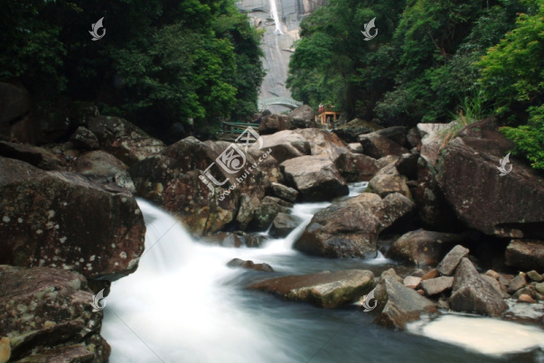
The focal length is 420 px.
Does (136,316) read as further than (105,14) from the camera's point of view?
No

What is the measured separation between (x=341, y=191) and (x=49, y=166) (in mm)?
8251

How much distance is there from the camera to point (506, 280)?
7391 millimetres

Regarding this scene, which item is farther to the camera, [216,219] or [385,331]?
[216,219]

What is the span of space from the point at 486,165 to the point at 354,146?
10695mm

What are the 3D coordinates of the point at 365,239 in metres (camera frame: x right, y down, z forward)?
(1.99, 1.25, 9.47)

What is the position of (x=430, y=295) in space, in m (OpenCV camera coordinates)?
(2.40, 1.74, 6.82)

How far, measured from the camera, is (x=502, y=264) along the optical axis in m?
8.07

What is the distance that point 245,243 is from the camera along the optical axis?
33.2 ft

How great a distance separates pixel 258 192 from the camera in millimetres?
12092

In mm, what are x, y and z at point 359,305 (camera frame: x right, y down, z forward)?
(1297, 1874, 6667)

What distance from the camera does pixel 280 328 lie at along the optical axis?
6237 mm

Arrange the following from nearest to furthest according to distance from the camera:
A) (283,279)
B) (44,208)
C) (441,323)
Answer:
(44,208) → (441,323) → (283,279)

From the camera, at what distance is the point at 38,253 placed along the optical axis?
505cm

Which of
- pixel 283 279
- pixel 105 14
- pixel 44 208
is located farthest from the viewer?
pixel 105 14

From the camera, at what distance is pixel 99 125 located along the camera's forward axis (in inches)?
568

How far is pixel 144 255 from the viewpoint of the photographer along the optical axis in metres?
7.61

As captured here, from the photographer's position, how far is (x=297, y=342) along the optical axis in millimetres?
5855

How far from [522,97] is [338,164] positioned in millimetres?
7508

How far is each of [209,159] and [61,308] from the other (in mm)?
6678

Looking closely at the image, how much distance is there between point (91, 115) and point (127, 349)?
12.1 metres

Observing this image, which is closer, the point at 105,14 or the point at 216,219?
the point at 216,219

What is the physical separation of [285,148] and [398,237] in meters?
6.58
